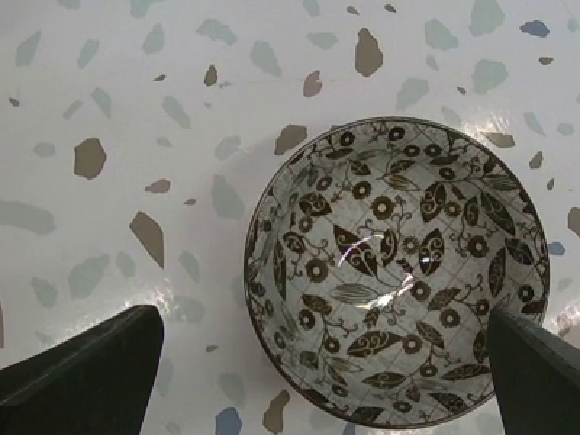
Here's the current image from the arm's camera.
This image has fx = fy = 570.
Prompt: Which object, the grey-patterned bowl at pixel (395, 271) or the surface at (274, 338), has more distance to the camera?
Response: The grey-patterned bowl at pixel (395, 271)

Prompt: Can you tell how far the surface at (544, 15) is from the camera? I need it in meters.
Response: 0.287 meters

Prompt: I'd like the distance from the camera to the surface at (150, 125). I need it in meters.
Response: 0.271 meters

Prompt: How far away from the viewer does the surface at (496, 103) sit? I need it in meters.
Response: 0.279 meters

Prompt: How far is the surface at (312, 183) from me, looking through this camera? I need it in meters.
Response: 0.233 meters

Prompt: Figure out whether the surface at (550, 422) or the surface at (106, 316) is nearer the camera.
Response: The surface at (550, 422)

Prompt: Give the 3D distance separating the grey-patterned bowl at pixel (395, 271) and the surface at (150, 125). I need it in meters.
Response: 0.132 meters

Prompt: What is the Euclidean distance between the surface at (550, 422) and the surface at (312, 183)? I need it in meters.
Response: 0.149 meters

